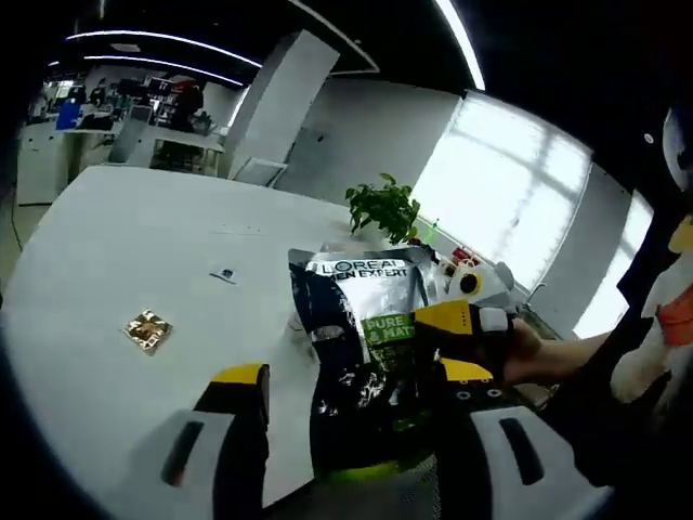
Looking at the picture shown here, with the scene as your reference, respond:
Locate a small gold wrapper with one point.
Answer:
(146, 329)

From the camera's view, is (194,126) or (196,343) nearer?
(196,343)

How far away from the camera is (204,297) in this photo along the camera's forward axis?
34.1 cm

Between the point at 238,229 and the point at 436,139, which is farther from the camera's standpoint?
the point at 436,139

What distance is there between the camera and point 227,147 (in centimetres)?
247.1

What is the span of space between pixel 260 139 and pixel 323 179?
44.95 inches

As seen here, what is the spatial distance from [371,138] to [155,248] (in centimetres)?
301.2

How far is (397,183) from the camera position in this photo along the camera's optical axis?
8.616 ft

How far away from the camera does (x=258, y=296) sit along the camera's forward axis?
42.0 centimetres

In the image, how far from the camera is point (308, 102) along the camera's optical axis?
2.54m

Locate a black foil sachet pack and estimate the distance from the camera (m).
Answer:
(351, 337), 0.125 m

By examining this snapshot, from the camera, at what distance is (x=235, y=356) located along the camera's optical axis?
0.914 ft

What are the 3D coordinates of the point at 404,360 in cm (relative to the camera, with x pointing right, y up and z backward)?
(3.1, -5.8, -12.0)

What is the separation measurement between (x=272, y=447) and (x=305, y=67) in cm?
335.0

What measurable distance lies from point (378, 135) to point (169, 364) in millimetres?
3161

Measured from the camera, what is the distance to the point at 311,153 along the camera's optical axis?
11.153 feet

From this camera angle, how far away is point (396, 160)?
2613 millimetres

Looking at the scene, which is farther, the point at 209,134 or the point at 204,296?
the point at 209,134

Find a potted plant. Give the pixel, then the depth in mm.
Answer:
(384,206), 1004 mm

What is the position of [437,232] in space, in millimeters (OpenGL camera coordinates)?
(961, 293, -2389)
